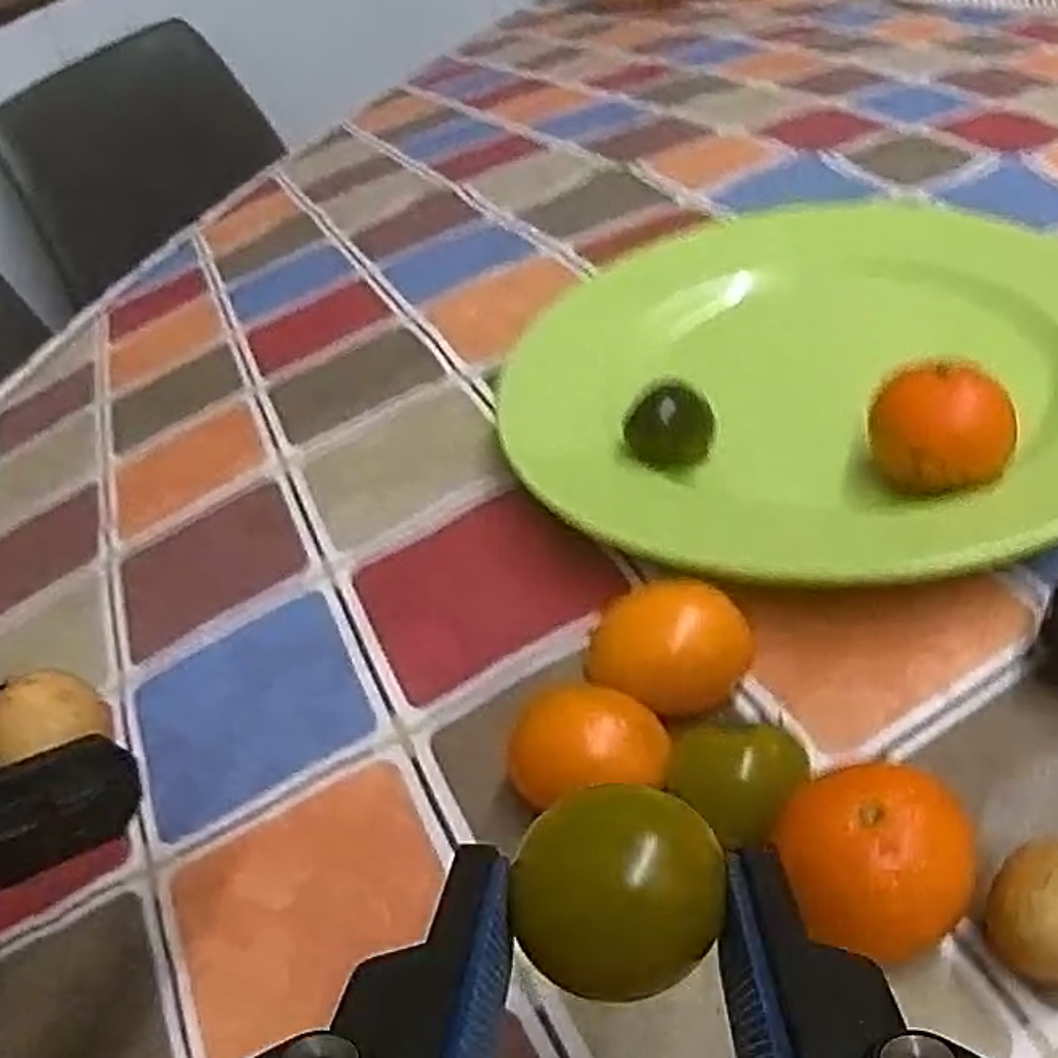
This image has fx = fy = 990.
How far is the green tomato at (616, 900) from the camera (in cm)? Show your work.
Physical size ≈ 2.6 cm
Edge pixels: (616, 785), (616, 1000)
Size in pixels = 1000 - 785 = 215 px
Depth = focal length × physical size / size in pixels = 990 × 2.6 / 215 = 12.0 cm
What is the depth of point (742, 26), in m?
0.753
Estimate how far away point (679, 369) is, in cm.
33.2
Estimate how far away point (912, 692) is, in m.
0.223
